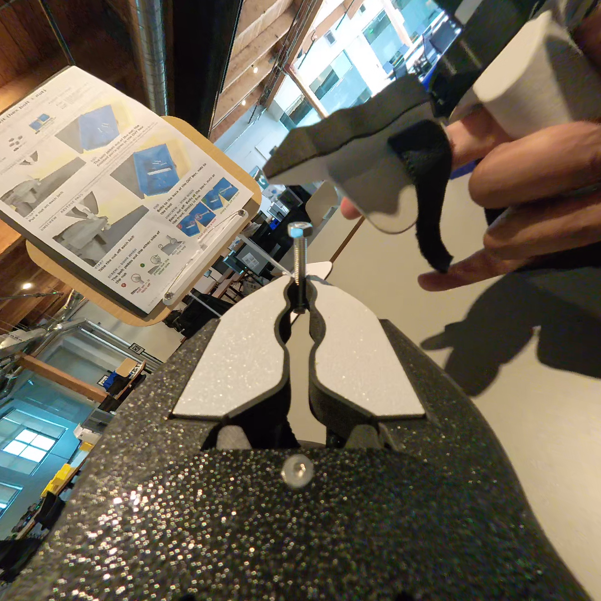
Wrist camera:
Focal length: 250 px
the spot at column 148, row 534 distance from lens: 0.042 meters.
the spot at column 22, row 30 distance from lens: 2.054 meters.
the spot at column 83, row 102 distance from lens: 0.446 meters.
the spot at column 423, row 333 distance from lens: 0.204 meters.
